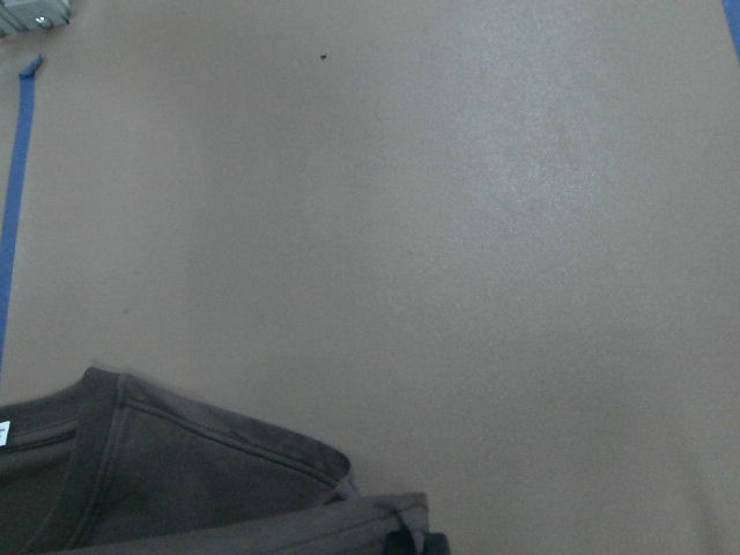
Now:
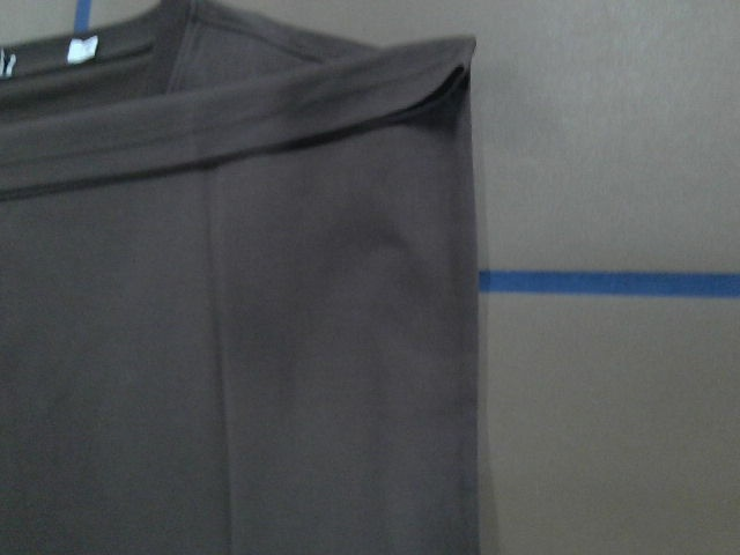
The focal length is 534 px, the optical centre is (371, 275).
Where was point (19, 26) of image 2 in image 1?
out of view
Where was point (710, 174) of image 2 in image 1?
out of view
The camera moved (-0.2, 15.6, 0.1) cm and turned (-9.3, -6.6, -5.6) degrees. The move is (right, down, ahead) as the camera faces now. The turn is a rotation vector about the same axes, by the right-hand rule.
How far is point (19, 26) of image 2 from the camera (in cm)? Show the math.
Match in image 1: out of view, so can't triangulate
Estimated depth ≈ 31.4 cm
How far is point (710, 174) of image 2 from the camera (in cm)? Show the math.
Match in image 1: out of view, so can't triangulate
Estimated depth ≈ 22.2 cm
